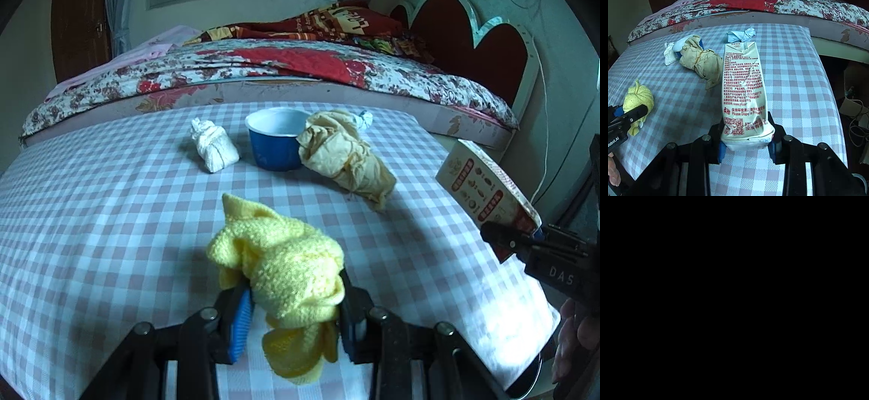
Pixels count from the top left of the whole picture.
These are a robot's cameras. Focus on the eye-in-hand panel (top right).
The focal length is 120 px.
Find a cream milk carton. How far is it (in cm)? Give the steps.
Location: (742, 87)
Endpoints: (721, 96), (766, 96)
Size in pixels = 766 - 721 = 45 px
Real size ≈ 3.3 cm
Distance = focal length × real size / size in pixels = 120 × 3.3 / 45 = 8.8 cm
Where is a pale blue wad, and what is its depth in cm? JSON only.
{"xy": [741, 35], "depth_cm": 28.7}
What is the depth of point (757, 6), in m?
0.40
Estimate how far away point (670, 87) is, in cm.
22.9
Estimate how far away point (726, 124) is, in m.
0.08
